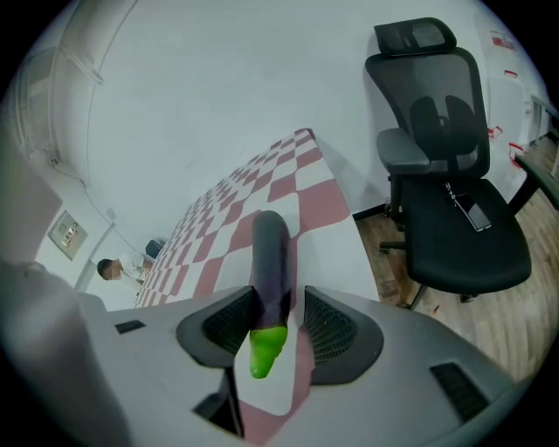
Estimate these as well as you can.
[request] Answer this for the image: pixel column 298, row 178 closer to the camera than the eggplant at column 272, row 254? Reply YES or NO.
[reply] NO
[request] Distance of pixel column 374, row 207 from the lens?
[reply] about 80.5 centimetres
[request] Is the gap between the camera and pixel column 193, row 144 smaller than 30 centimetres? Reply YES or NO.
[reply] NO
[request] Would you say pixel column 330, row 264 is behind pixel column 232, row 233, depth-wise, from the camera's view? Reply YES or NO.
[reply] NO
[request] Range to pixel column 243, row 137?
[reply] about 59.5 centimetres
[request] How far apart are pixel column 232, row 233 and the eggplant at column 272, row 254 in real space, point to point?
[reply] about 16.7 centimetres
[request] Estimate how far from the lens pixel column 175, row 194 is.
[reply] about 88.1 centimetres
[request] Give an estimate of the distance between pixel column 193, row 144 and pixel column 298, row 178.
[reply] about 73.7 centimetres
